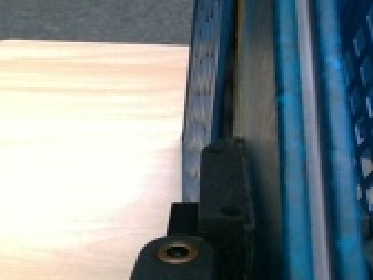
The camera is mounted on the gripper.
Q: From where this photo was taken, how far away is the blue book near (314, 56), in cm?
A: It's about 7.2 centimetres away.
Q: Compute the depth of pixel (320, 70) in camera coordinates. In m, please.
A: The depth is 0.071 metres.
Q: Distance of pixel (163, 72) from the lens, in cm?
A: Around 41.5 centimetres.
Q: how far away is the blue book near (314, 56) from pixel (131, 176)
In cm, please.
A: They're about 30.8 centimetres apart.
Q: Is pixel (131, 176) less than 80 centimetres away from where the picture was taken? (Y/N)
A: Y
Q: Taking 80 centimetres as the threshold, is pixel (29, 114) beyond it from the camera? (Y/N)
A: N
